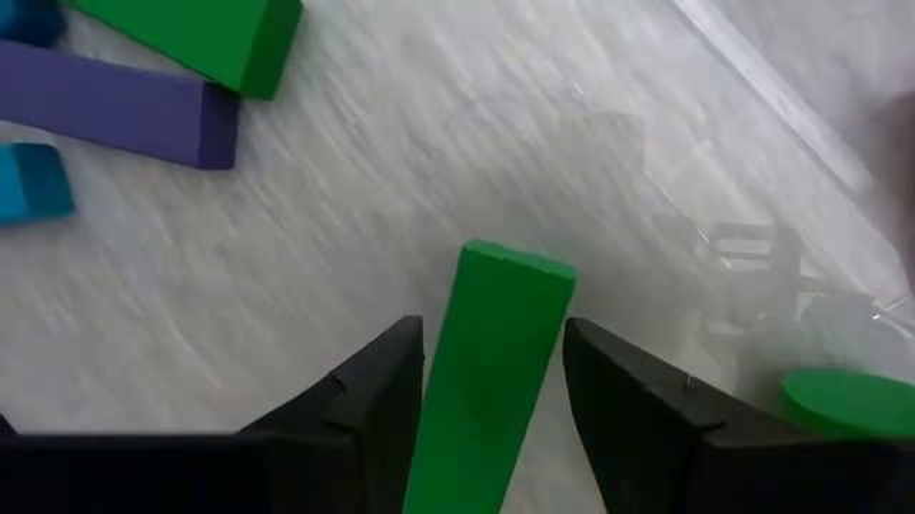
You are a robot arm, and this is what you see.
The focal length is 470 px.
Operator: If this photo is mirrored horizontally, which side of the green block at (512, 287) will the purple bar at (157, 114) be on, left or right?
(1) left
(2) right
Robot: (2)
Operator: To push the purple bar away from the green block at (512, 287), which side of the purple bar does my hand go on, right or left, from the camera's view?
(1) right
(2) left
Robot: (1)
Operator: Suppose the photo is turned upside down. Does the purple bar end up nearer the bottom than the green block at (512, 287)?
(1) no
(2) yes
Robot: (2)
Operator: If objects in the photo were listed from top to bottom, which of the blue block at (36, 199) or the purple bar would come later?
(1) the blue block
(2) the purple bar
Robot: (1)
